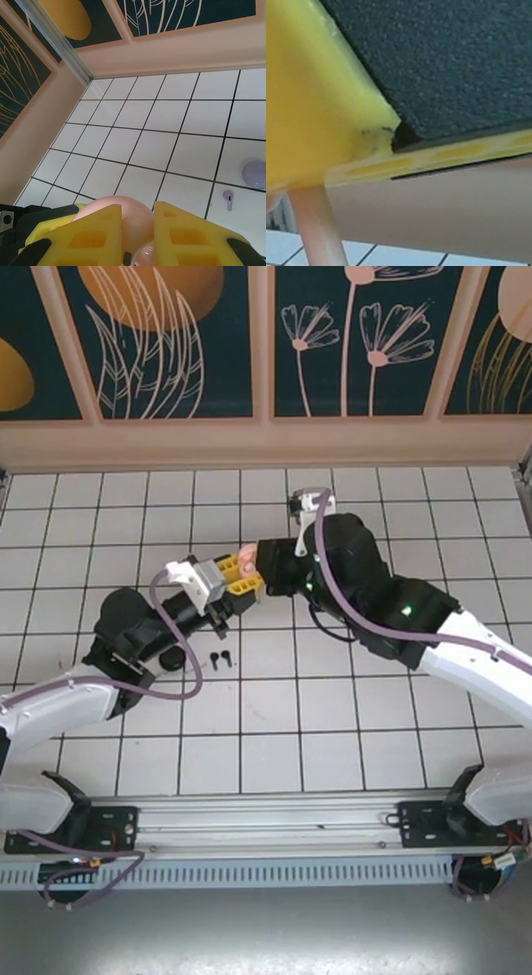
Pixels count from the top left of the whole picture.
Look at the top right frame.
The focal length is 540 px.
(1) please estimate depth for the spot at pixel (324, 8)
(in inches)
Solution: 2.6in
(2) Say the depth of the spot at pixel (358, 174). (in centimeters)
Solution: 8.2cm
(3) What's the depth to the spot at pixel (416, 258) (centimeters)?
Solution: 70.4cm
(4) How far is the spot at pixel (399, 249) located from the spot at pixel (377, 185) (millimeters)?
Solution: 116mm
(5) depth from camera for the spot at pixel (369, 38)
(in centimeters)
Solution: 6.4cm
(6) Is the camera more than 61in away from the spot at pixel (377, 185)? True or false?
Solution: false
